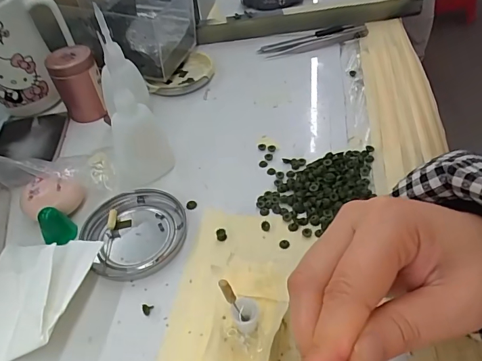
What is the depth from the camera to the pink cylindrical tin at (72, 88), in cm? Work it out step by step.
Edge pixels: (63, 47), (93, 121)
True size parallel to the image plane: about 8.1 cm
Size in pixels = sqrt((93 - 63)^2 + (121 - 47)^2) = 80 px
Focal length: about 410 px
Distance = focal length * true size / size in pixels = 410 * 8.1 / 80 = 41.5 cm
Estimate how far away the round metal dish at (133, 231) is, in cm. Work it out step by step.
Edge pixels: (78, 234), (186, 234)
True size parallel to the image plane: about 8.2 cm
Size in pixels = 186 - 78 = 108 px
Distance = focal length * true size / size in pixels = 410 * 8.2 / 108 = 31.1 cm
